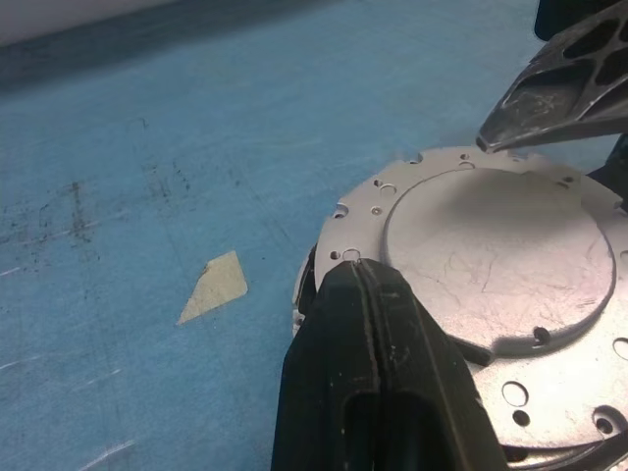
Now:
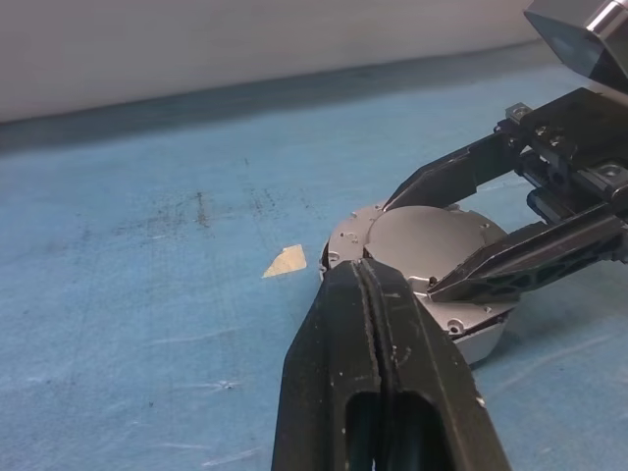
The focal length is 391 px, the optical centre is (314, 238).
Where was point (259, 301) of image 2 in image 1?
[176, 373]
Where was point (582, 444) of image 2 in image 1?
out of view
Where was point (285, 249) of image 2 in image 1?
[211, 263]
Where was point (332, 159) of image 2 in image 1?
[265, 102]
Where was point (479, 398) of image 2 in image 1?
on the gripper
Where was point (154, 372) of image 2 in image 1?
out of view
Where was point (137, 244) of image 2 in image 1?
out of view
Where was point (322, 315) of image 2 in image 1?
on the gripper
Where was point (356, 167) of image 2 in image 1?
[301, 109]
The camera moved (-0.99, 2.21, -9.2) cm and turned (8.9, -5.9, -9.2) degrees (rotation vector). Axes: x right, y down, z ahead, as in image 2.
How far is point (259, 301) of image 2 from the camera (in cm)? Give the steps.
Same point in image 1: (176, 373)
Lens distortion: small
Corrected for the turn = (176, 373) rotated by (-8.9, 5.9, 9.2) degrees = (188, 417)
Shift in y = 417 − 301 = 116 px
Pixels from centre = 417 − 238 = 179 px
Depth = (focal length × move down − pixels from centre × move ahead) / shift = (391 × 2.21 − 179 × (-9.2)) / 116 = (864.11 − (-1646.8)) / 116 = 2510.91 / 116 = 21.6 cm
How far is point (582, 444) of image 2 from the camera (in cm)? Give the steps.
Same point in image 1: out of view, so can't triangulate
Depth ≈ 14.3 cm
